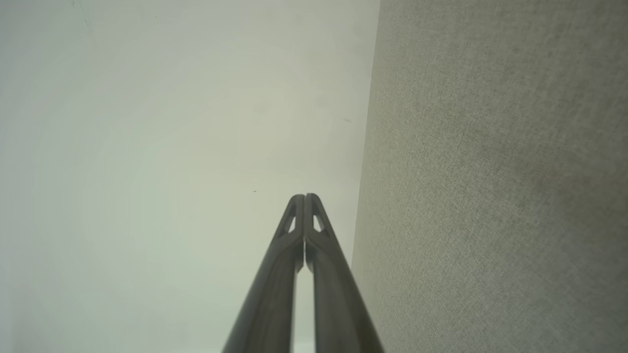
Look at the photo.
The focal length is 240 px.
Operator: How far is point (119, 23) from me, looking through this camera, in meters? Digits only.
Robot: 0.342
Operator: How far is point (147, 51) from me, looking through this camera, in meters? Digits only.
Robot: 0.372
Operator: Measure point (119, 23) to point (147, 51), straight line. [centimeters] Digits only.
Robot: 4.8
